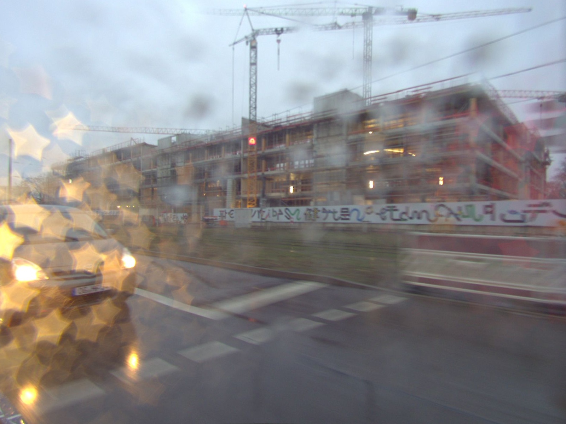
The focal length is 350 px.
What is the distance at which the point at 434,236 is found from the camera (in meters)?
6.37

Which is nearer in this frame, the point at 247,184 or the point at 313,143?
the point at 313,143

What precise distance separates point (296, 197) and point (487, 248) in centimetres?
5125

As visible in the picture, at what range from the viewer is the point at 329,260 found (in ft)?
34.0

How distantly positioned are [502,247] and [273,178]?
55.0 metres

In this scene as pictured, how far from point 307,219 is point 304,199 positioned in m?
7.50

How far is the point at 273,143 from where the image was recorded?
6754 centimetres

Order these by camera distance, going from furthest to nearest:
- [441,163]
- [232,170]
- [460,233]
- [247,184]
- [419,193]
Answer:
[232,170], [247,184], [441,163], [419,193], [460,233]

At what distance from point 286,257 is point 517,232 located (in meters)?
6.46

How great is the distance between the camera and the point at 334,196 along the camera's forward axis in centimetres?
4433

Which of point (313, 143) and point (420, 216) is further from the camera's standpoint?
point (313, 143)

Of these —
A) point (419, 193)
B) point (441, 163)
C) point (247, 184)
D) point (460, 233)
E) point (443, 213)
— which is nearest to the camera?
point (460, 233)

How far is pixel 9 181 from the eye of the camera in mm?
38056

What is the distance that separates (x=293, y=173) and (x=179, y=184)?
33.9 meters

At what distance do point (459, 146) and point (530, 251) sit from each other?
1604 inches

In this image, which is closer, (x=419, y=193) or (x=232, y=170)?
(x=419, y=193)

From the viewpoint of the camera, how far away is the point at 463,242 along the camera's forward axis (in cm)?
605

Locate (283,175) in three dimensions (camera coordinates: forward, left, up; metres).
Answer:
(56.72, -0.09, 5.67)

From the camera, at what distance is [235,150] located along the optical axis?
73.6 metres

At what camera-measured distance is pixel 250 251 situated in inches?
527

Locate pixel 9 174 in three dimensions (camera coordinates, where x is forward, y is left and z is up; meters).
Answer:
(38.08, 30.72, 4.05)

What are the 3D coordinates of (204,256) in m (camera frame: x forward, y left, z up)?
(10.87, 2.43, -1.34)

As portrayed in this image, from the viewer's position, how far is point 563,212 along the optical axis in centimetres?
538
